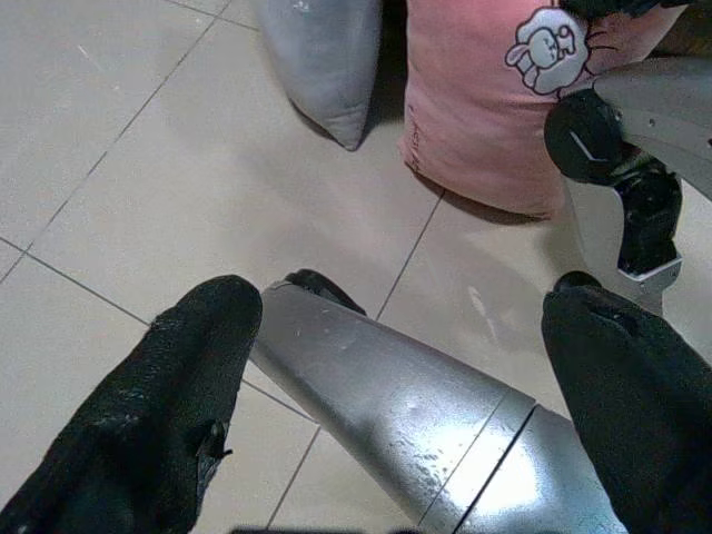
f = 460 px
* **estimated depth of the spot at (607,58):** 40 cm
* **the spot at (673,200) to the spot at (536,104) straight line:** 16 cm
* **dist the spot at (438,59) to the spot at (613,170):** 22 cm
* **front-most of the spot at (613,170), the spot at (438,59):** the spot at (613,170)
* **the spot at (536,104) z distance from camera:** 45 cm
* **the spot at (135,128) depth:** 80 cm
